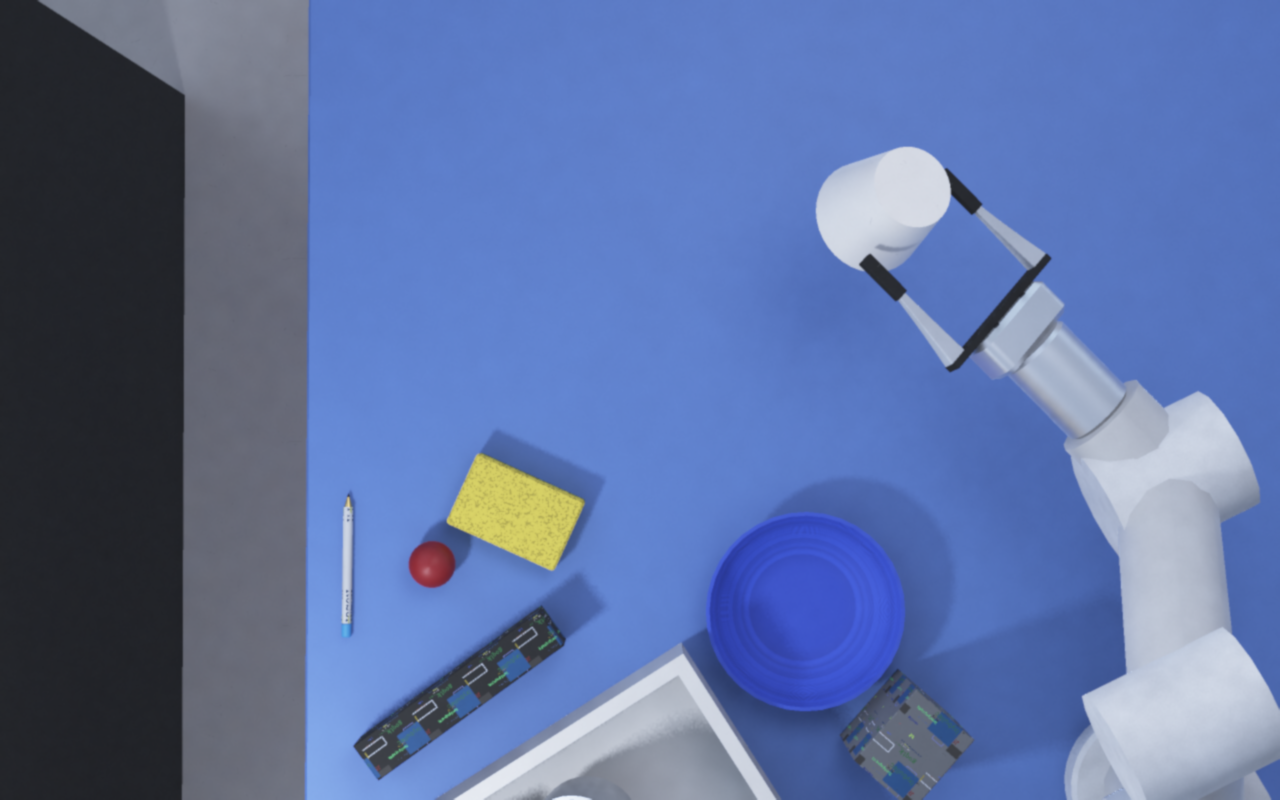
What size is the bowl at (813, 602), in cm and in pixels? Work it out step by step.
Real span ≈ 16.7 cm
Edge pixels: (735, 681), (875, 541)
Span in the image = √((875 - 735)² + (681 - 541)²) = 198 px
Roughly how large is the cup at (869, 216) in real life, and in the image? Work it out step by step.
Real span ≈ 10.2 cm
Edge pixels: (821, 232), (949, 190)
Span in the image = √((949 - 821)² + (232 - 190)²) = 135 px
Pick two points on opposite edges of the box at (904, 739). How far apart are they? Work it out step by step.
Real span ≈ 7.8 cm
Edge pixels: (872, 776), (937, 703)
Span in the image = √((937 - 872)² + (776 - 703)²) = 98 px
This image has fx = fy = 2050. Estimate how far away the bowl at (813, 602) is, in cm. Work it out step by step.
Distance = focal length · real span / span in the image = 2050 · 16.7 / 198 = 172.9 cm
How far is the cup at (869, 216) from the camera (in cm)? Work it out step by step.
Distance = focal length · real span / span in the image = 2050 · 10.2 / 135 = 154.9 cm
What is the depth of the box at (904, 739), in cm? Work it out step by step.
Distance = focal length · real span / span in the image = 2050 · 7.8 / 98 = 163.2 cm
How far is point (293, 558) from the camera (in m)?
2.678
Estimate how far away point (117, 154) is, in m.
2.331
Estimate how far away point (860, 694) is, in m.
1.763
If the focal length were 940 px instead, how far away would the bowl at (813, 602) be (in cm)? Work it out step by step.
Distance = focal length · real span / span in the image = 940 · 16.7 / 198 = 79.3 cm
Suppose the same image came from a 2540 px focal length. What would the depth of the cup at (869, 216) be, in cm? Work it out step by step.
Distance = focal length · real span / span in the image = 2540 · 10.2 / 135 = 191.9 cm
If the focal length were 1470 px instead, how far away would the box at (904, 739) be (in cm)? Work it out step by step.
Distance = focal length · real span / span in the image = 1470 · 7.8 / 98 = 117.0 cm
